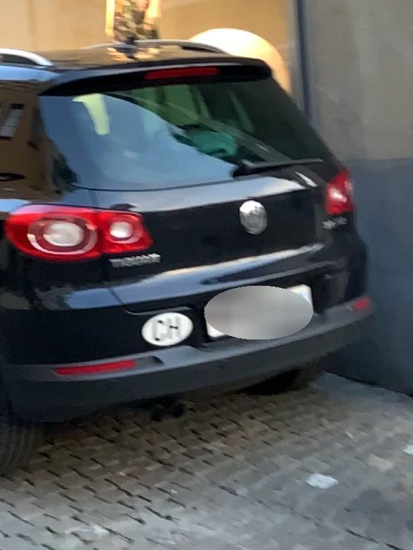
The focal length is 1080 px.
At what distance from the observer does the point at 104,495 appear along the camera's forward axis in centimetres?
400

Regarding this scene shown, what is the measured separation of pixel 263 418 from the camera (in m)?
4.79

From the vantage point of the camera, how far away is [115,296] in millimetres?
3776

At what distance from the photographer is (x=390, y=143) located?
4.97 meters

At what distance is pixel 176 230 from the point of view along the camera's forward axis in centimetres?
394

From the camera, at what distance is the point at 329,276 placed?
4316mm

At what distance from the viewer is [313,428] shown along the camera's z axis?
4663 millimetres

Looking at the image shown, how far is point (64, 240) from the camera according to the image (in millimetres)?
3784

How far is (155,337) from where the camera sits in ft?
12.6
